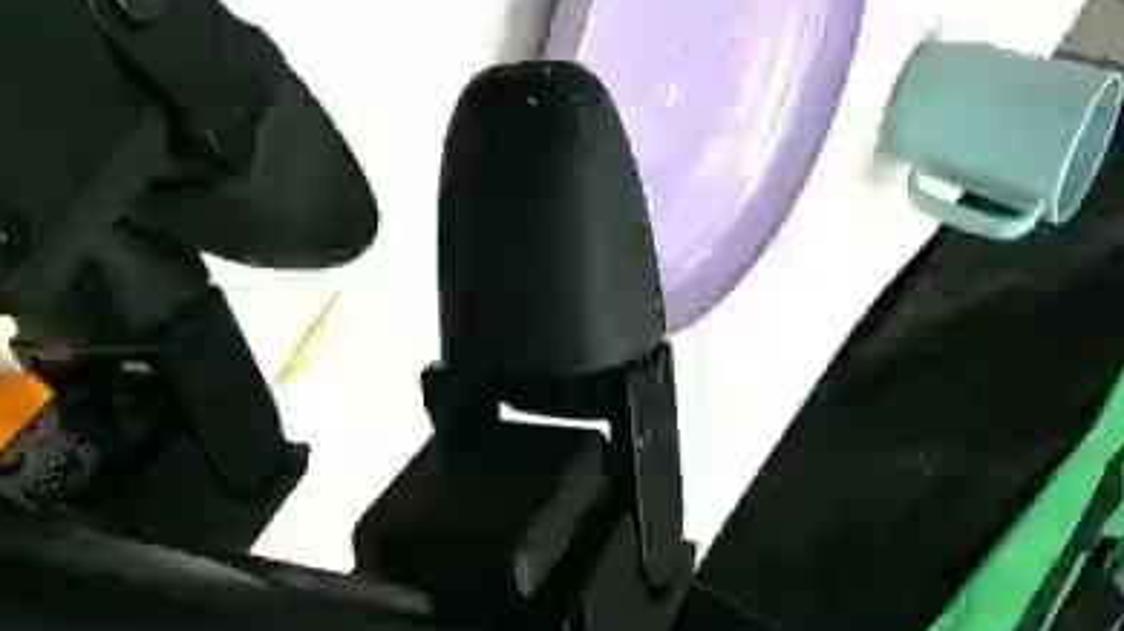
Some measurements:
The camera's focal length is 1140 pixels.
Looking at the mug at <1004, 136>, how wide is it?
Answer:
11.5 cm.
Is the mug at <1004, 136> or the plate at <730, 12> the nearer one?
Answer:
The plate.
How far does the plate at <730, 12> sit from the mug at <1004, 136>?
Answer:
20.7 cm.
